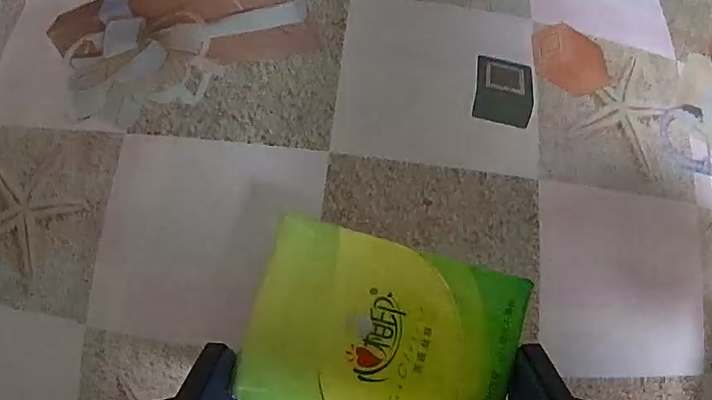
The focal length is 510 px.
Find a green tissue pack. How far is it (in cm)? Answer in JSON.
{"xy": [384, 336], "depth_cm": 11.2}
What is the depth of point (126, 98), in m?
0.15
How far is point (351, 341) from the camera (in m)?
0.11
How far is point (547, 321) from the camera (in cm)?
14.4
